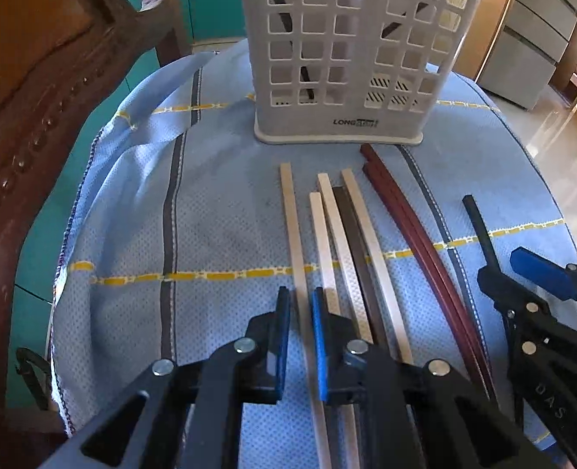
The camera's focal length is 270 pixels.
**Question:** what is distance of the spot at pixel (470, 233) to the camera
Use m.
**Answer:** 0.144m

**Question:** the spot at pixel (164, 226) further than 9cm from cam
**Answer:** yes

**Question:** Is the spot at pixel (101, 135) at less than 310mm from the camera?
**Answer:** yes

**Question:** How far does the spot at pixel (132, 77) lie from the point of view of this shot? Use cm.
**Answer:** 17.7cm

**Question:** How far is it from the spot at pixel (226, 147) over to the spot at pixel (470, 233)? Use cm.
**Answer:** 17.5cm

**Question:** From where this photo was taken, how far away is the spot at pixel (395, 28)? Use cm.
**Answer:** 10.4cm

